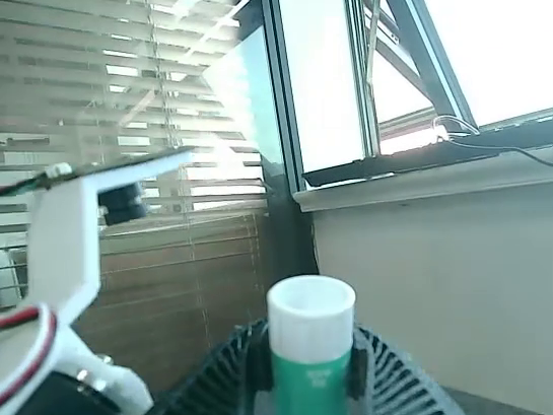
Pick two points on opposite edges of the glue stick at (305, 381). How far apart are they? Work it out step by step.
Real size ≈ 1.9 cm
Edge pixels: (273, 381), (347, 381)
Size in the image = 347 - 273 = 74 px
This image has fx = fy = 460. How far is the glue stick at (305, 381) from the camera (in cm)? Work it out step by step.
Depth = focal length * real size / size in the image = 460 * 1.9 / 74 = 11.8 cm
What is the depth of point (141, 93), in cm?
56.7
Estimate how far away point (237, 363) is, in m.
0.105
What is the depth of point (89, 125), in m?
0.530
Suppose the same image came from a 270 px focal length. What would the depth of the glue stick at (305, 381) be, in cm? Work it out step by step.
Depth = focal length * real size / size in the image = 270 * 1.9 / 74 = 6.9 cm
